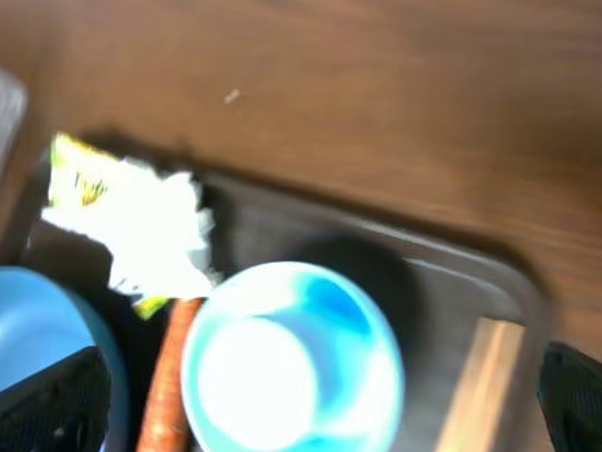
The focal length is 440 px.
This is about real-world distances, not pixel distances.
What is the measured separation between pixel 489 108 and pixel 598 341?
0.148m

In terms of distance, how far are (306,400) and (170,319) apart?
0.520ft

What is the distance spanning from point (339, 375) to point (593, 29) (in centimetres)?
25.6

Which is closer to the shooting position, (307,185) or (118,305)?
(307,185)

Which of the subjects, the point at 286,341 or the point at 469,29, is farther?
the point at 469,29

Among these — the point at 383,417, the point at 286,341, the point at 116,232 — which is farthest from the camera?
the point at 116,232

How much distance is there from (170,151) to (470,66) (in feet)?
0.749

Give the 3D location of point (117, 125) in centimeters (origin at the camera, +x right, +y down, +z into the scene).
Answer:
(-15.4, -8.4, 37.3)

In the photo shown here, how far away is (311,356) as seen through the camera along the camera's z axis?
0.194m

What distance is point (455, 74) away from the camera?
0.285 m

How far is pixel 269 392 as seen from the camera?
19.3 cm

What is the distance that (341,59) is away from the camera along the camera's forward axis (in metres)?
0.316

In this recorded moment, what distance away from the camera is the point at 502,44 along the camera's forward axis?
0.279 m

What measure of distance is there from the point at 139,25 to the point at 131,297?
238 mm

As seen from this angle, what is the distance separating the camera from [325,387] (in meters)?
0.196

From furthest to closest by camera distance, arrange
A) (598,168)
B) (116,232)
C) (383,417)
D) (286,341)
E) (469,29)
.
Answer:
1. (116,232)
2. (469,29)
3. (598,168)
4. (383,417)
5. (286,341)

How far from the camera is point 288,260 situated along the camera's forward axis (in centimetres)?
29.6

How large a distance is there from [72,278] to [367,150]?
25.0 centimetres

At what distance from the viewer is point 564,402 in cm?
8.5

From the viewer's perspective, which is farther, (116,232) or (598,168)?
(116,232)

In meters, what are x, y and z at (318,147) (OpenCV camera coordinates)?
(0.013, -0.055, 0.308)

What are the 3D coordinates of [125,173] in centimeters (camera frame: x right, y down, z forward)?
(-12.6, -3.8, 31.9)

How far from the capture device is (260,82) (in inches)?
13.20
